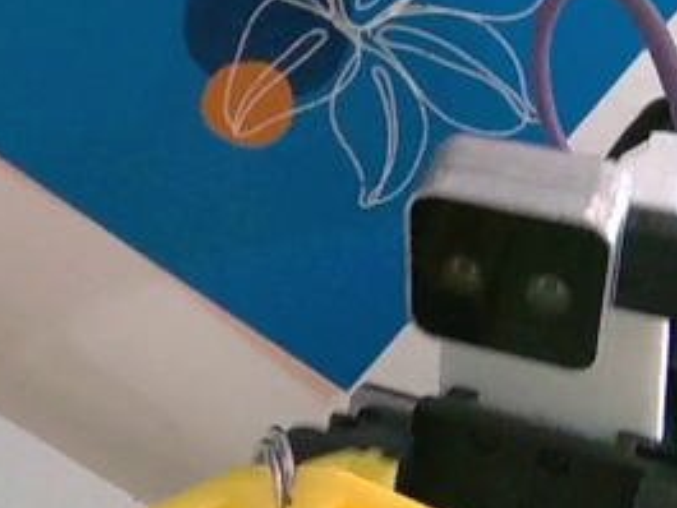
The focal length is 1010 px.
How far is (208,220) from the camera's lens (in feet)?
2.31

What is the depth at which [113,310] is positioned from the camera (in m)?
0.73

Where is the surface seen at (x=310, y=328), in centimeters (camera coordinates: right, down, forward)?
(-2.1, 5.3, 74.2)

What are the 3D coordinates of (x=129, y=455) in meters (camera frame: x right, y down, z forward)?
(-0.160, 0.152, 0.774)

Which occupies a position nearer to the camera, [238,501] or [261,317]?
[238,501]

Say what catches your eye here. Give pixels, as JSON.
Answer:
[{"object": "small wire ring", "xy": [274, 453]}]

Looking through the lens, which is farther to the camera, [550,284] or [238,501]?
[550,284]

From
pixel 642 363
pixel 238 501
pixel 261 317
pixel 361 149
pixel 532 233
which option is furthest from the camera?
pixel 261 317

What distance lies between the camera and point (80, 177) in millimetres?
685

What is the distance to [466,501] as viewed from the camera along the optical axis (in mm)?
234

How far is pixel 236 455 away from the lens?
0.78m

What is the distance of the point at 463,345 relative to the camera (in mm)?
228

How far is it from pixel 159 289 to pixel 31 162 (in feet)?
0.42

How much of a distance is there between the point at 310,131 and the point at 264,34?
0.07 metres

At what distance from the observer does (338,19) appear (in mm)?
654

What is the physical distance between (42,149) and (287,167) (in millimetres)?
169

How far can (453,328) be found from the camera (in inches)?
8.87

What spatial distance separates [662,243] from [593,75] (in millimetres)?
507
